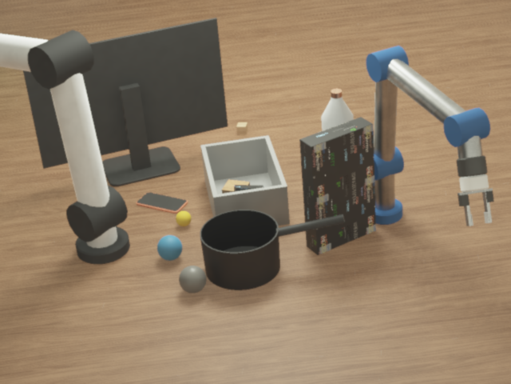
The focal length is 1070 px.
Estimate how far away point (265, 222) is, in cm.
278.7
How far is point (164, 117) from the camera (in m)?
3.214
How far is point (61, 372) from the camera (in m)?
2.473
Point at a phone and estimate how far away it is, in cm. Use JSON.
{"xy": [162, 202], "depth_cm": 306.9}
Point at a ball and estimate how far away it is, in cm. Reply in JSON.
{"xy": [192, 279], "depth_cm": 265.4}
